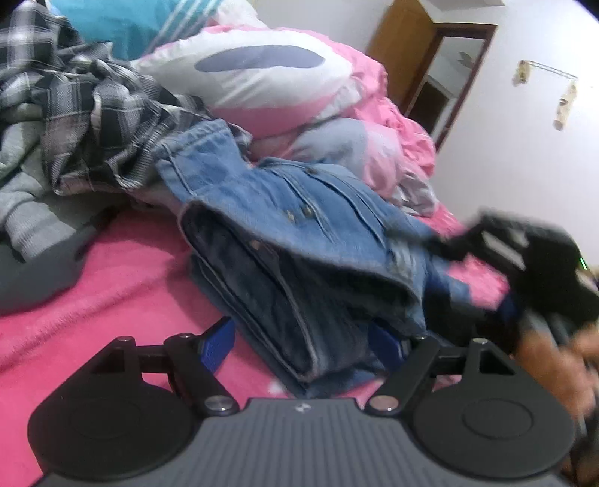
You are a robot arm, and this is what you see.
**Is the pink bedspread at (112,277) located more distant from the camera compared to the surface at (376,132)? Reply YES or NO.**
NO.

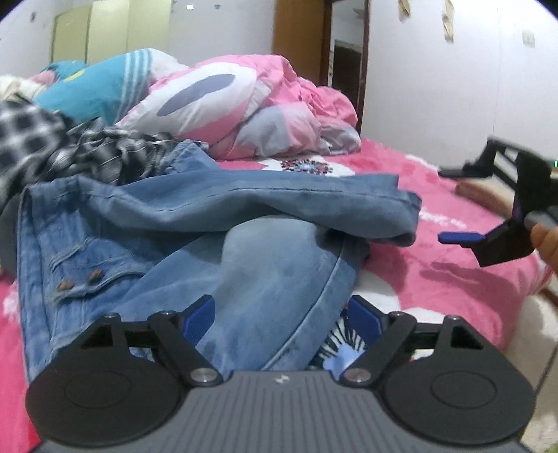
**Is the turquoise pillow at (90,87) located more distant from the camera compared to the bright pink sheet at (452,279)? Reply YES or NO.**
YES.

